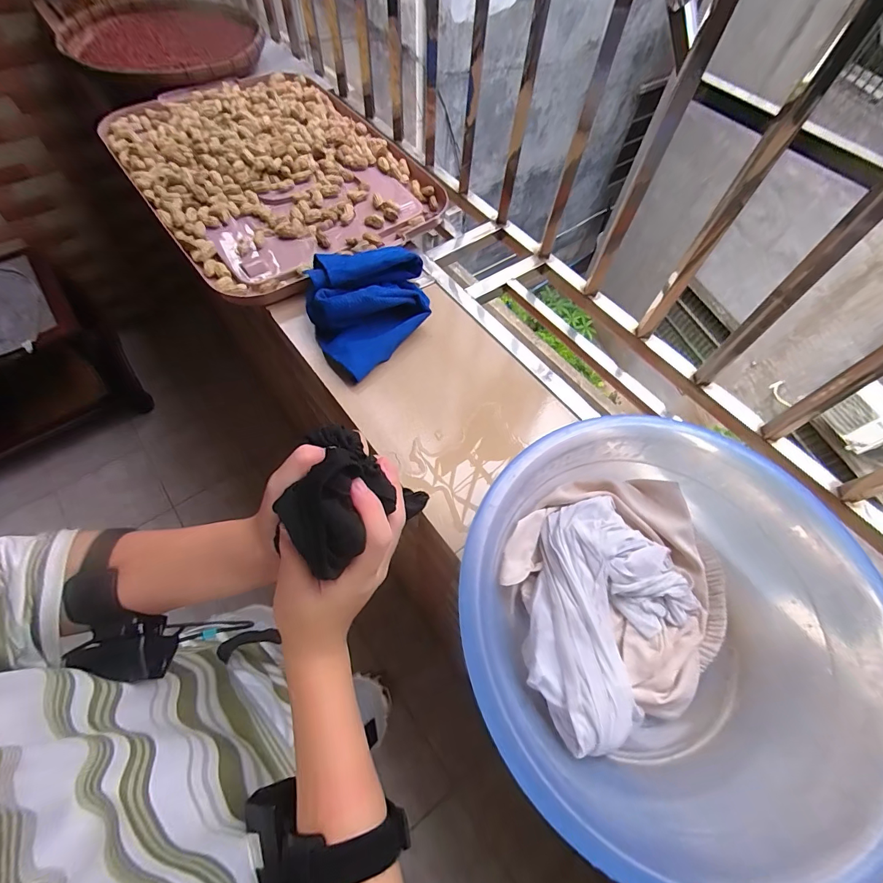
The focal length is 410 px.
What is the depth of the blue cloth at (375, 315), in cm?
55.1
